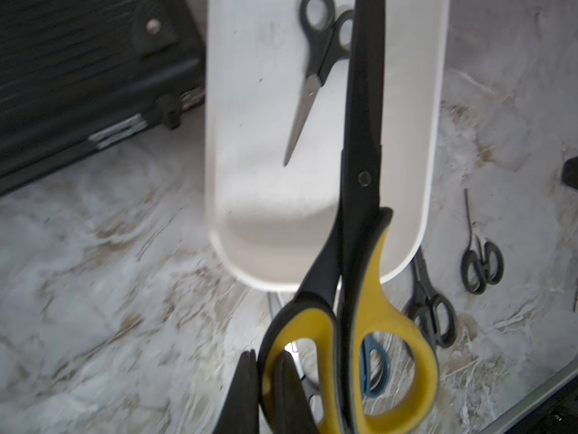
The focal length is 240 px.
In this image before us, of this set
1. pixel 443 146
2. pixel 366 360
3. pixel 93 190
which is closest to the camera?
pixel 93 190

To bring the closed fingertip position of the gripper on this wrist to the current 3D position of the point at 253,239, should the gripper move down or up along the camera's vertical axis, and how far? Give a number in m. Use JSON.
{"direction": "up", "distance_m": 0.033}

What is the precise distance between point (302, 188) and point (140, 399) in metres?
0.219

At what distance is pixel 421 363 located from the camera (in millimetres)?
95

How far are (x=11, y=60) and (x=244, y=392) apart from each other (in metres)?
0.172

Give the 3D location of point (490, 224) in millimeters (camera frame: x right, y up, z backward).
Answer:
(237, -9, -312)

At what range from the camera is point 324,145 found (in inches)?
9.02

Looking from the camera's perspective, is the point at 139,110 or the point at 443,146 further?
the point at 443,146

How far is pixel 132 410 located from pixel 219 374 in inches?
2.92

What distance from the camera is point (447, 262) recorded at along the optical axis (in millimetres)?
293

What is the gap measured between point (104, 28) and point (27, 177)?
0.098 m

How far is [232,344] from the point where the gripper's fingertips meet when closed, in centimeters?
13.9

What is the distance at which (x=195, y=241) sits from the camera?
0.197 metres

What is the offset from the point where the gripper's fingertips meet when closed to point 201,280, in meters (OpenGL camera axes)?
(-0.067, 0.002, -0.108)

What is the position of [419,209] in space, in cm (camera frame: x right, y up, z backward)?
(9.4, 0.5, -18.8)

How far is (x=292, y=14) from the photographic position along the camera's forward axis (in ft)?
0.691

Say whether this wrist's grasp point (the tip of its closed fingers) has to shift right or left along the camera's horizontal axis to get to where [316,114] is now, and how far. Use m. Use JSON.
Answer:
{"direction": "right", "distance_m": 0.032}

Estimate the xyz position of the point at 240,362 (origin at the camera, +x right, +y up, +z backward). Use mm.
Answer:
(-17, -48, -84)

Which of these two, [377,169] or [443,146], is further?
[443,146]

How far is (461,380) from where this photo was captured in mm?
317

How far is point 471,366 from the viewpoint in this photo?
32.1 centimetres

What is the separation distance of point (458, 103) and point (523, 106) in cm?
9.8

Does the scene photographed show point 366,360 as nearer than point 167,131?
No

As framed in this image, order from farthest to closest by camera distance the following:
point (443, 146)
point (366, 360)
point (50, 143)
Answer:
point (443, 146), point (366, 360), point (50, 143)

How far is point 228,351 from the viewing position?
0.699 feet

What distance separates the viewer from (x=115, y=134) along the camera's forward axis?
0.479 feet

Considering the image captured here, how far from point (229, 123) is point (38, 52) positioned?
0.115 meters
